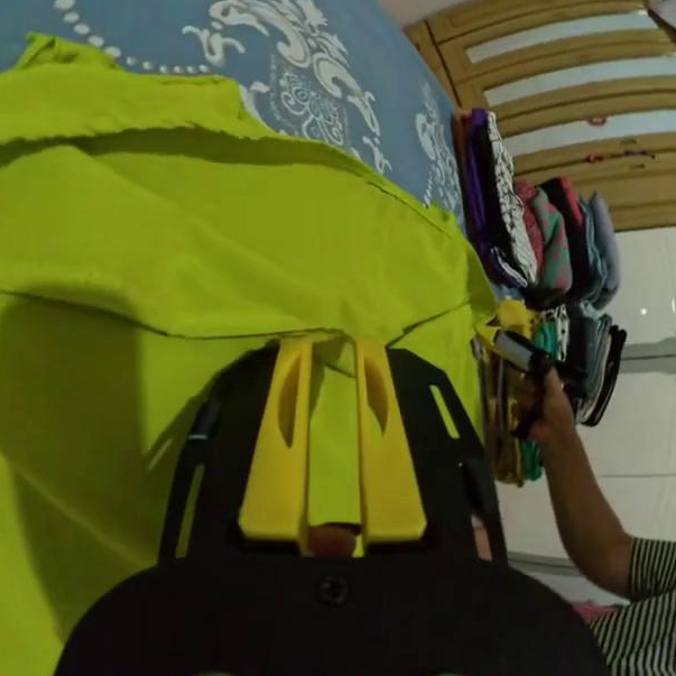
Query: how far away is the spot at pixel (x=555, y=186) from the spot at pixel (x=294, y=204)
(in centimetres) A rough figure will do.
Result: 126 cm
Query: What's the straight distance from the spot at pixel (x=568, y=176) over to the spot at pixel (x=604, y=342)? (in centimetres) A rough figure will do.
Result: 97 cm
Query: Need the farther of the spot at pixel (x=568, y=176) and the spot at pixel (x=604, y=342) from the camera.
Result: the spot at pixel (x=568, y=176)
